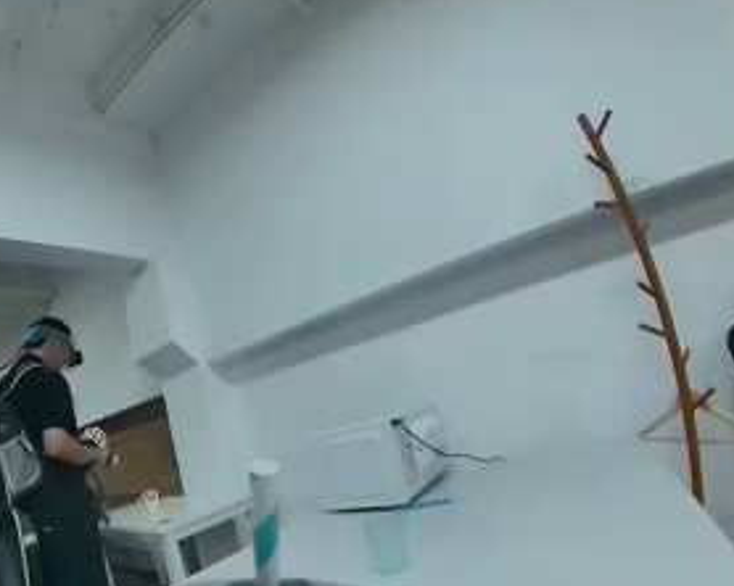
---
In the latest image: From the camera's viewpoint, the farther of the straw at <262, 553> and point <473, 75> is point <473, 75>.
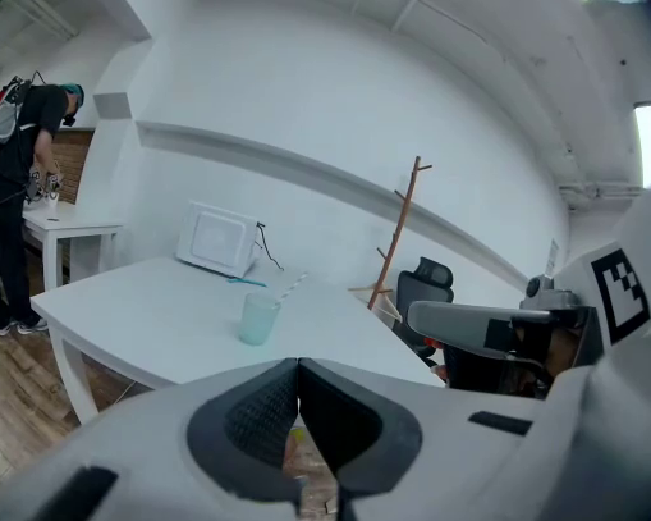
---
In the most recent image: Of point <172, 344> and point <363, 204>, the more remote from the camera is point <363, 204>.
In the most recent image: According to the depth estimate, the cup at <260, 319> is 1 foot from the camera.
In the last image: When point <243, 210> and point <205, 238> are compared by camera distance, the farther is point <243, 210>.
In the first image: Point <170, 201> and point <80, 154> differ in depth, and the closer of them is point <80, 154>.
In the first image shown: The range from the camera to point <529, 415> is 5 feet.
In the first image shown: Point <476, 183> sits 5 feet from the camera.
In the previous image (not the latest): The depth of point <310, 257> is 6 feet.
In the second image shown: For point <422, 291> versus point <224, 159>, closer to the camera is point <224, 159>.
